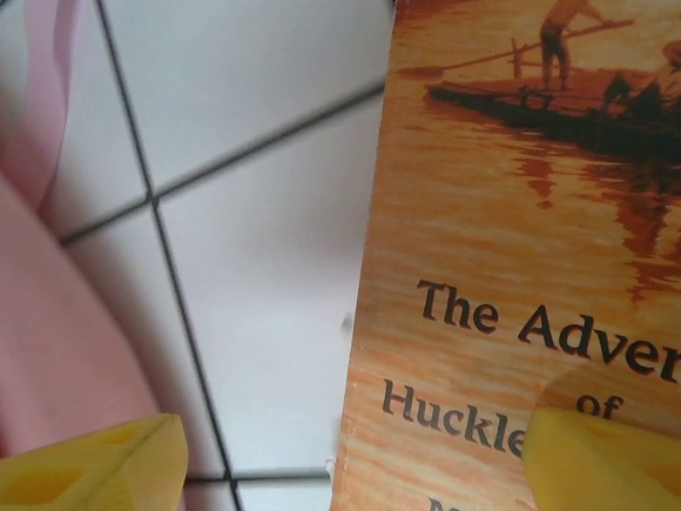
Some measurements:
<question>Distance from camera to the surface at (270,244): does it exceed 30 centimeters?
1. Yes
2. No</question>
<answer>2. No</answer>
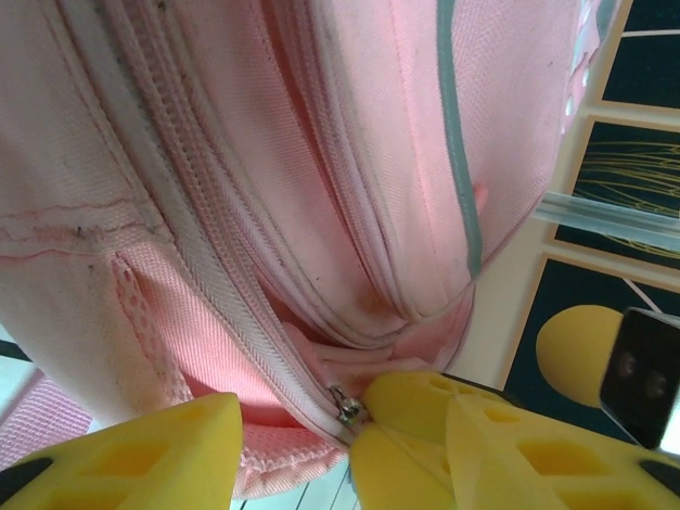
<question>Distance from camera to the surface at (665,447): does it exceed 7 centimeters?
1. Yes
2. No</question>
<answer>1. Yes</answer>
